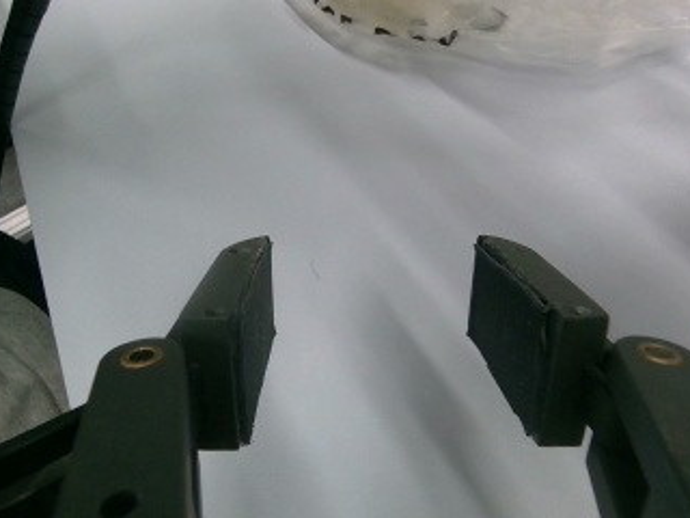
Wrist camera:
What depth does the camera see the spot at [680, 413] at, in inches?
The camera is 2.3 in from the spot at [680, 413].
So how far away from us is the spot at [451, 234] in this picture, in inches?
That's 6.6 in.
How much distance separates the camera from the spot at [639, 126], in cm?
I'd estimate 17.8 cm.
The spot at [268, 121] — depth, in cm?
Looks like 22.0 cm.
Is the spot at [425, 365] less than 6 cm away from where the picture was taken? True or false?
false
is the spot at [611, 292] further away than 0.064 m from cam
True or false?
true
